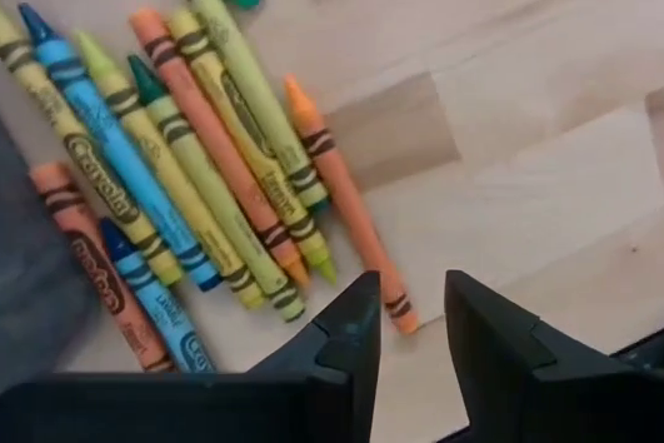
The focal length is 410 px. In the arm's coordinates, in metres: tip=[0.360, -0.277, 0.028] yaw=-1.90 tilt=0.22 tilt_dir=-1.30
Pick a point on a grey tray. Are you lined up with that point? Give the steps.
Grey tray: pixel (14, 257)
Where the gripper would land: (390, 254)
Offset right in the picture ≈ -0.117 m
Offset up in the picture ≈ 0.005 m
Picture right, in the arm's axes = (cos(yaw), sin(yaw)) = (cos(-1.90), sin(-1.90)) = (-0.323, -0.946)
Picture up, in the arm's axes = (-sin(yaw), cos(yaw)) = (0.946, -0.323)
Move = offset right × picture right + offset up × picture up = -0.117 × (-0.323, -0.946) + 0.005 × (0.946, -0.323) = (0.043, 0.109) m
New position = tip + move = (0.360, -0.277) + (0.043, 0.109) = (0.403, -0.168) m
Distance to move = √(0.043² + 0.109²) = 0.117 m
Lined up (within 0.02 m)? 0.117 ≥ 0.02, so no
